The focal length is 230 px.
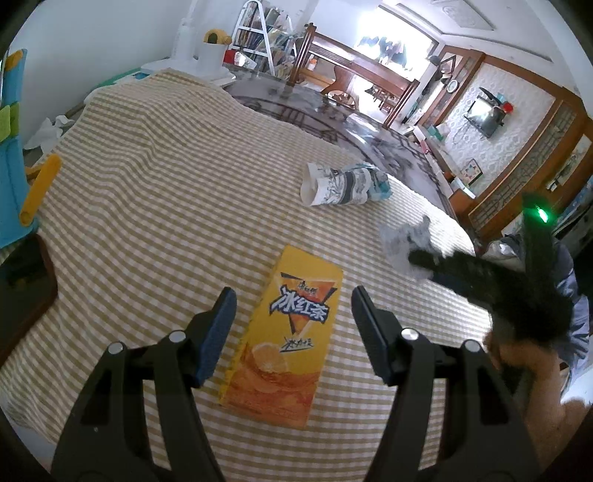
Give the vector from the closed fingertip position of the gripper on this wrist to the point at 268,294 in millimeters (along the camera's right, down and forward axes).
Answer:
(-18, 7, 21)

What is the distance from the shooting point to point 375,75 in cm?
58.9

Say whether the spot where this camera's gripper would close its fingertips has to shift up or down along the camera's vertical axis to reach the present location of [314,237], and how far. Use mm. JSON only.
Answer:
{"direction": "up", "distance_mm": 30}

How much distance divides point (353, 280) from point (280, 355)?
5.13 inches

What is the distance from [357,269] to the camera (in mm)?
243

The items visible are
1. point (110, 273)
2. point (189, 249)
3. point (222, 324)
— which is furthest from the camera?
point (189, 249)

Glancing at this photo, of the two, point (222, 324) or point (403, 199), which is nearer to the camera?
point (222, 324)

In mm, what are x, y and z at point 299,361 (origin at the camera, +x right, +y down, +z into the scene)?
(2, 79, 125)

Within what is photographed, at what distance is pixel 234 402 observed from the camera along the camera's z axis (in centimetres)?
9.8

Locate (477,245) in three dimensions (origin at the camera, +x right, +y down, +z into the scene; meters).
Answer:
(1.972, 0.129, 1.887)

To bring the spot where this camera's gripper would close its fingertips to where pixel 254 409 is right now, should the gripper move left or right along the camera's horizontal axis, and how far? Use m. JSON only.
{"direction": "left", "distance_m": 0.023}

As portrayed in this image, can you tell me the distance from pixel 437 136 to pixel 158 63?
3.983 meters

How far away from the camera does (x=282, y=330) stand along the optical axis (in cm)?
13.6

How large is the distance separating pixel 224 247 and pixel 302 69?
2.265 feet

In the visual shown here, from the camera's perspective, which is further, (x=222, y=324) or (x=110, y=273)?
(x=110, y=273)

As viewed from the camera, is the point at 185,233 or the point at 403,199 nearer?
the point at 185,233

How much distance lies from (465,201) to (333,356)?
2.830 metres

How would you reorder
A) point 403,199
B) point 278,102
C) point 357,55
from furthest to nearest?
1. point 357,55
2. point 278,102
3. point 403,199

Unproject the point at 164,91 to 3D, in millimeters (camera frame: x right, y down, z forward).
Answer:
(-215, -233, 276)

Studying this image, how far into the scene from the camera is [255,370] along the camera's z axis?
0.114 metres

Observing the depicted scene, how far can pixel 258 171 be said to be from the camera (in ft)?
0.909

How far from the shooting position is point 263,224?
23.1cm

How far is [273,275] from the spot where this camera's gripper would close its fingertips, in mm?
36

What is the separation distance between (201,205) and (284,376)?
17.4 cm

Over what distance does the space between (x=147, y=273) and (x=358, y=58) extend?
0.793 m

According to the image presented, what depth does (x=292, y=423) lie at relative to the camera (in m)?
0.098

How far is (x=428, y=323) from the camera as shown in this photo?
234mm
